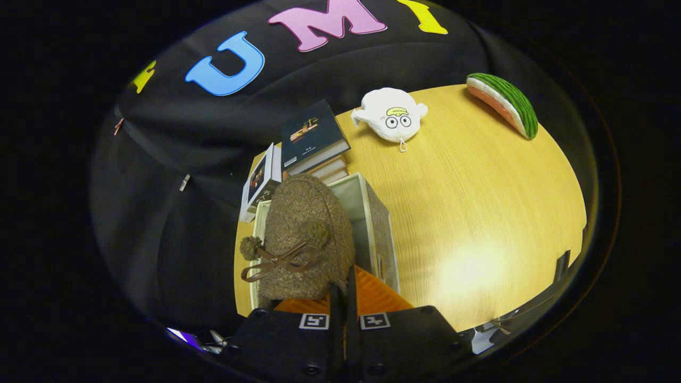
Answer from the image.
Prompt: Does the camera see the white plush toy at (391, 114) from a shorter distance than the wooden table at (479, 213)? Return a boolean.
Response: false

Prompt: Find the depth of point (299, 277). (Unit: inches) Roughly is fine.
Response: Depth: 4 in.

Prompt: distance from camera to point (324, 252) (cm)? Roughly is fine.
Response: Somewhere near 12 cm.

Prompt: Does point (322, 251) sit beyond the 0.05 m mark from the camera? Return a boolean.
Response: true

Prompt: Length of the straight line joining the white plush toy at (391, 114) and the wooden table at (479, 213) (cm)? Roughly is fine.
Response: Close to 32 cm.

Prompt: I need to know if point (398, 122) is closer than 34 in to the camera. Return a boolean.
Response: true

